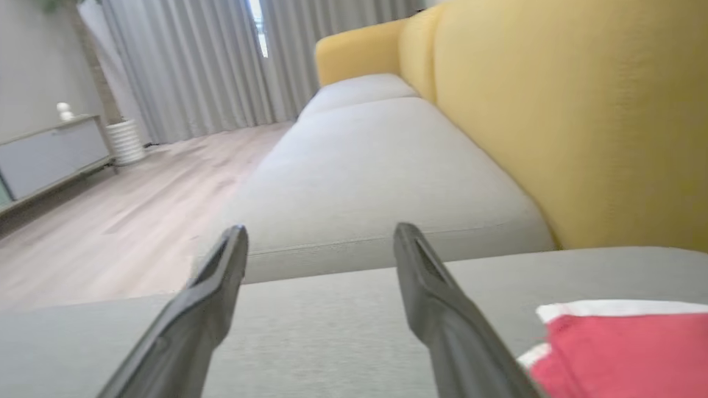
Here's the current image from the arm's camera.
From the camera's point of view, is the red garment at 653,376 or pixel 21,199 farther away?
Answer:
pixel 21,199
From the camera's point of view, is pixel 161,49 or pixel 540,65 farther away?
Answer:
pixel 161,49
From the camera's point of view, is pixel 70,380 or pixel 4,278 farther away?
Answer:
pixel 4,278
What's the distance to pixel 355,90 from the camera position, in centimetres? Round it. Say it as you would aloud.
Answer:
one hundred ninety-six centimetres
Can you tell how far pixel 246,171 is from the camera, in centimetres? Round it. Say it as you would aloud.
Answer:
two hundred eighteen centimetres
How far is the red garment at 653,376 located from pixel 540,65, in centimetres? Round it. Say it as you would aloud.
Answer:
forty-eight centimetres
